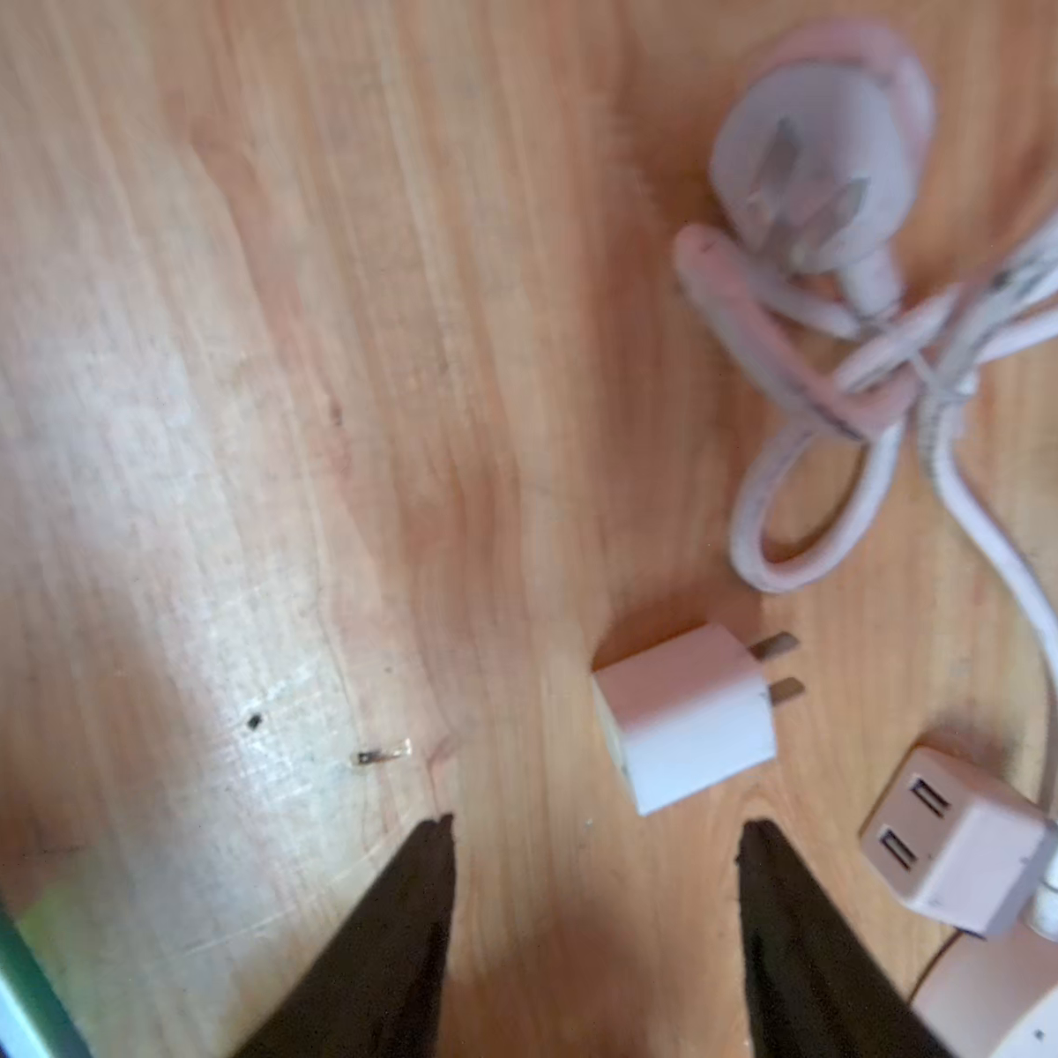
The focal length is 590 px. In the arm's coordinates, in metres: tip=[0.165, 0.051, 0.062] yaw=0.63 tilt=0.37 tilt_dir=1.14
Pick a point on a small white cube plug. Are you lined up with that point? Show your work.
Small white cube plug: at (683, 724)
Spot straight below the gripper: (518, 681)
Offset right in the picture ≈ 0.030 m
Offset up in the picture ≈ -0.002 m
Picture right, in the arm's axes = (cos(yaw), sin(yaw)) = (cos(0.63), sin(0.63)) = (0.808, 0.589)
Picture up, in the arm's axes = (-sin(yaw), cos(yaw)) = (-0.589, 0.808)
Move = offset right × picture right + offset up × picture up = 0.030 × (0.808, 0.589) + (-0.002) × (-0.589, 0.808) = (0.025, 0.016) m
Target = tip + move = (0.165, 0.051) + (0.025, 0.016) = (0.190, 0.067) m
Distance to move = √(0.025² + 0.016²) = 0.030 m
Lined up (within 0.02 m)? 0.030 ≥ 0.02, so no
